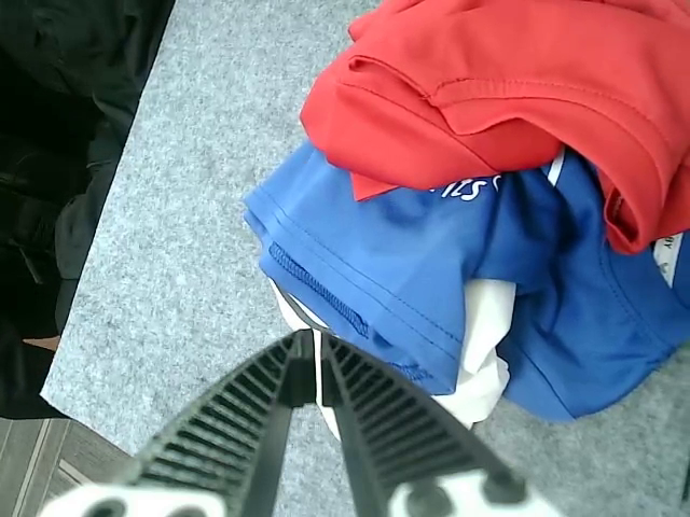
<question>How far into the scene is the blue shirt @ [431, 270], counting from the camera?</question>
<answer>It's 20.6 cm away.</answer>
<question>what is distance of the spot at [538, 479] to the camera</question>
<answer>Around 25.6 cm.</answer>
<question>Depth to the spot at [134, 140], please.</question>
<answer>That's 42.6 cm.</answer>
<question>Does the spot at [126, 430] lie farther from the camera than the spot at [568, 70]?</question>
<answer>Yes</answer>
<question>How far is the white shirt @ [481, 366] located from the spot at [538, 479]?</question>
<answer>Around 8.8 cm, point to point.</answer>
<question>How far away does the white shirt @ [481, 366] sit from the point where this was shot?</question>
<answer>Roughly 21.7 cm.</answer>
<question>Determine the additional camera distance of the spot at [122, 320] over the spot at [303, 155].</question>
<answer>By about 6.6 cm.</answer>
